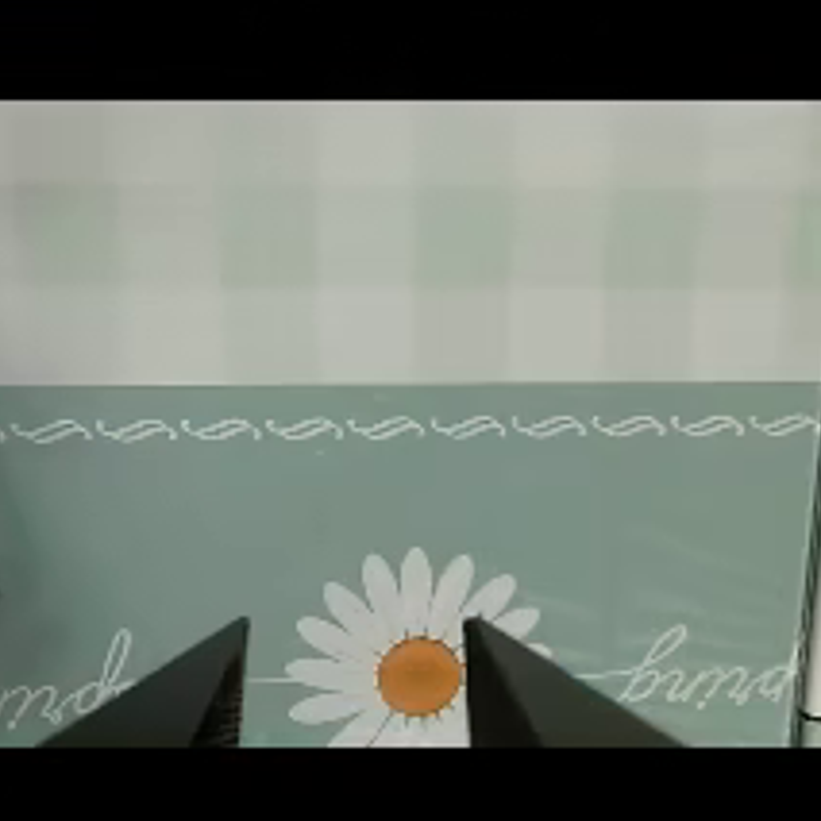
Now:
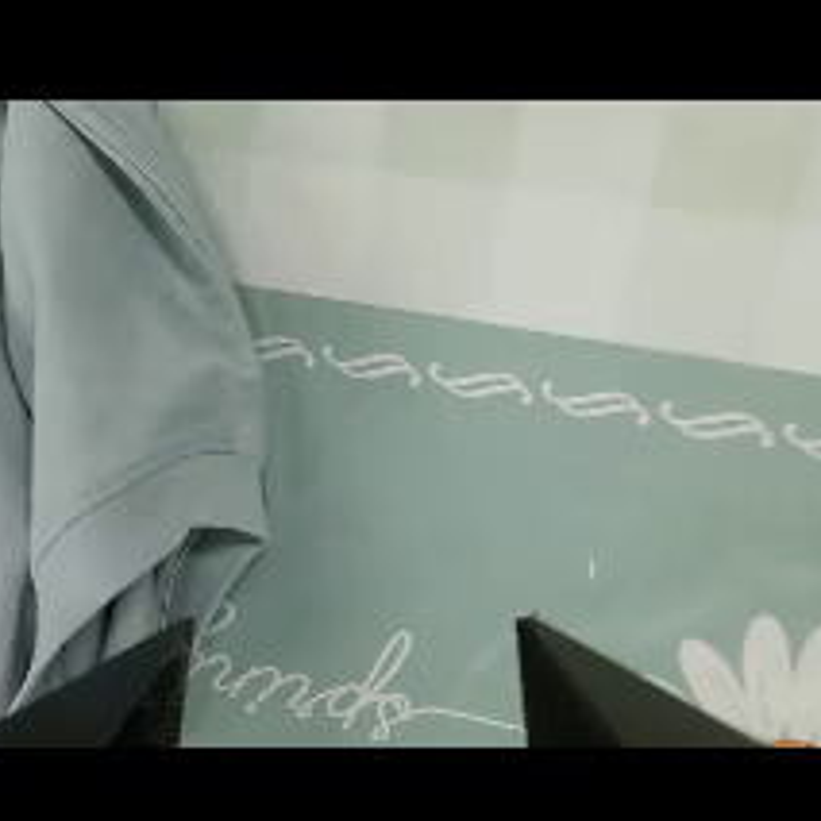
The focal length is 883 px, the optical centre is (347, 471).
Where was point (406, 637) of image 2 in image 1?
[125, 633]
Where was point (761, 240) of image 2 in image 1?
[301, 301]
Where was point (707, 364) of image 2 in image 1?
[289, 388]
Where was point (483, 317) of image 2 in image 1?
[128, 382]
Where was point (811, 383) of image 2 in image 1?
[357, 389]
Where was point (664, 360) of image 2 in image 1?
[260, 390]
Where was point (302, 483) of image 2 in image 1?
[16, 533]
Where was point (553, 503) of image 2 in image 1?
[209, 506]
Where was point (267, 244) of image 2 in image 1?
out of view
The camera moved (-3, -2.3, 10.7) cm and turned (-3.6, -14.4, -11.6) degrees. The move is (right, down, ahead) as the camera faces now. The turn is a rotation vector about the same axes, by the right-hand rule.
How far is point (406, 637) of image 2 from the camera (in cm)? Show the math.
Match in image 1: (125, 633)
Lens distortion: small
Without the rotation = (125, 633) rotated by (3.6, 14.4, 11.6) degrees = (330, 548)
Shift in y = 548 - 637 = -89 px
Pixels from centre = 548 - 471 = 77 px
Depth = (focal length · move down - pixels from centre · move ahead) / shift = (883 · (-2.3) - 77 · 10.7) / (-89) = (-2030.9 - 823.9) / (-89) = -2854.8 / (-89) = 32.1 cm
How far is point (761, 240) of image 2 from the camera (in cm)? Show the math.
Match in image 1: (301, 301)
Lens distortion: small
Without the rotation = (301, 301) rotated by (3.6, 14.4, 11.6) degrees = (568, 255)
Shift in x = 568 - 761 = -193 px
Pixels from centre = 568 - 347 = 221 px
Depth = (focal length · move right - pixels from centre · move ahead) / shift = (883 · (-3) - 221 · 10.7) / (-193) = (-2649 - 2364.7) / (-193) = -5013.7 / (-193) = 26.0 cm
